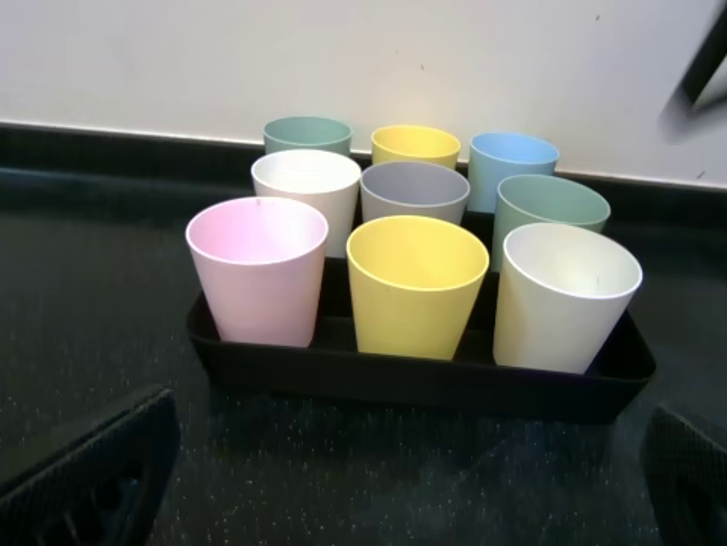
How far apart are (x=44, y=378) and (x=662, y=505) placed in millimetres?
318

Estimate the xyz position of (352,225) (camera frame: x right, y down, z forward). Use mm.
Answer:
(-8, -34, 354)

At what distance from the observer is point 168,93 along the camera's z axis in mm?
483

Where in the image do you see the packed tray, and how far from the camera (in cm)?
[418, 390], 26.9 cm

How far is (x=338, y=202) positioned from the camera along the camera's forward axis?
1.076ft

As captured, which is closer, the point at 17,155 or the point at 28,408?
the point at 28,408

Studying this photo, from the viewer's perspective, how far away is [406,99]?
1.512 feet

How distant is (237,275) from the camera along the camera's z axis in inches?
9.60

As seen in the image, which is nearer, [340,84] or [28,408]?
[28,408]

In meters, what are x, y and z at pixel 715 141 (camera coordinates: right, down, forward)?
(0.337, -0.125, 0.451)

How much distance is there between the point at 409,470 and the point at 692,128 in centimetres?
42.2

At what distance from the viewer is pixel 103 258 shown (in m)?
0.400

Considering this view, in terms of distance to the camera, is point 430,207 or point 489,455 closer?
point 489,455

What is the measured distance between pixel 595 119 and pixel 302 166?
0.284 m

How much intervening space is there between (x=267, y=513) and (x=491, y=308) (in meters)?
0.190

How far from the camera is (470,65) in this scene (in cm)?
43.9

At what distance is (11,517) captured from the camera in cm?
6.8

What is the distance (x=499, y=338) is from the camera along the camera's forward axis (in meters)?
0.288
